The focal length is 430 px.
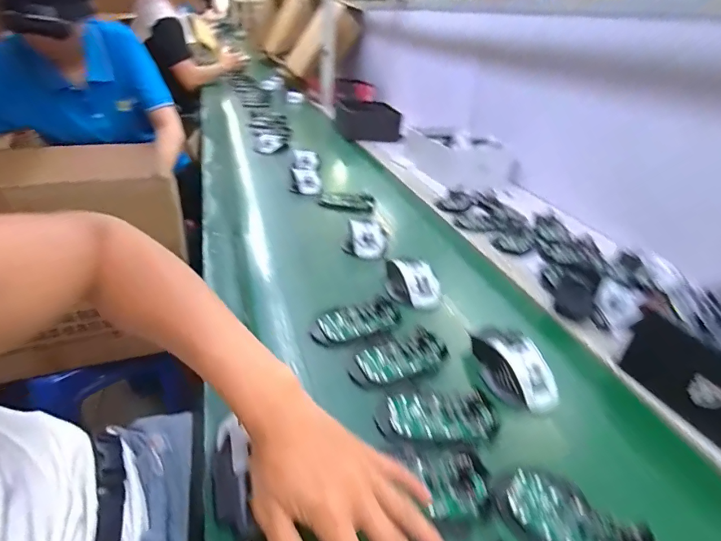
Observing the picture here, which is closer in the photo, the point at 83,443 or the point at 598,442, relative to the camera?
the point at 83,443

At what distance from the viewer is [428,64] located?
156.6cm

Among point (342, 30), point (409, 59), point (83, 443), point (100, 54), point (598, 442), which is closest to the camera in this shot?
point (83, 443)

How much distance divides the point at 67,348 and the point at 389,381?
2.223 ft

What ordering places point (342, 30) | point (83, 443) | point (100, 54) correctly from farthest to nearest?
point (342, 30)
point (100, 54)
point (83, 443)

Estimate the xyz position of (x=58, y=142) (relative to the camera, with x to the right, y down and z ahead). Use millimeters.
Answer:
(-760, -322, 1070)

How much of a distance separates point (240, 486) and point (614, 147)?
1.088m

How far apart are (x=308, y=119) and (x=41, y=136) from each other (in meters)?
0.852

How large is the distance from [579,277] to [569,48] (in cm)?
63.9

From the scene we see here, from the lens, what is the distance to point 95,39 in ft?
3.153

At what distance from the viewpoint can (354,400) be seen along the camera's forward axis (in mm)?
451

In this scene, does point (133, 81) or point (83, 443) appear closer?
point (83, 443)

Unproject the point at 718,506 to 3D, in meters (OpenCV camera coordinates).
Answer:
(0.502, 0.331, 0.614)

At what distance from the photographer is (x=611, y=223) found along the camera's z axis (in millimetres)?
1083

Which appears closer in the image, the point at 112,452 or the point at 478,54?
the point at 112,452

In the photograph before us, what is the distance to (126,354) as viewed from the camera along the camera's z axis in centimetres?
84.9

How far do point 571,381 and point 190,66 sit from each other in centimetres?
192.0

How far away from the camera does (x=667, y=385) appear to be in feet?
1.782

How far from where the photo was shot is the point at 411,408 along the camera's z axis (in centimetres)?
42.3

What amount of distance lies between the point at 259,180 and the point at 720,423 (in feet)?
3.980

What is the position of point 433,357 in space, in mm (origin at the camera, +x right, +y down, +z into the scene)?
(83, 100, 493)

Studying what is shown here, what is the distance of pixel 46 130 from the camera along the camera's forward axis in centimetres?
104.7

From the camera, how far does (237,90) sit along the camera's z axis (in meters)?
1.936
